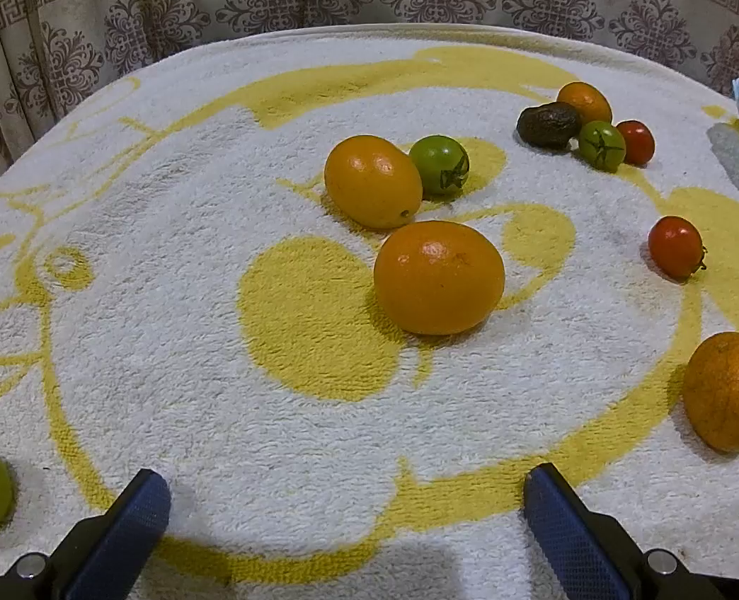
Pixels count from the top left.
### farther from camera: the surface at (386,102) or the surface at (134,243)?
A) the surface at (134,243)
B) the surface at (386,102)
B) the surface at (386,102)

### Relative to the camera, is the surface at (490,204) nearer than the surface at (377,400)?
A) Yes
B) No
B) No

### Farther one, the surface at (122,288) or the surface at (577,403)?
A) the surface at (122,288)
B) the surface at (577,403)
A) the surface at (122,288)

### Please report the distance between the lens and the surface at (606,409).
A) 3.3 cm
B) 6.3 cm
C) 12.0 cm
C) 12.0 cm

### Distance between the surface at (606,409) and the surface at (122,288) please
A) 5.4 cm
B) 18.2 cm
C) 9.9 cm
B) 18.2 cm

### Distance of the surface at (134,243) relative to the surface at (577,403)?
A) 18.7 cm
B) 39.8 cm
C) 8.8 cm
D) 4.1 cm
A) 18.7 cm

### Estimate the true distance between the surface at (386,102) and the surface at (377,400).
A) 96.0 cm
B) 35.0 cm
C) 58.0 cm
D) 21.1 cm
D) 21.1 cm

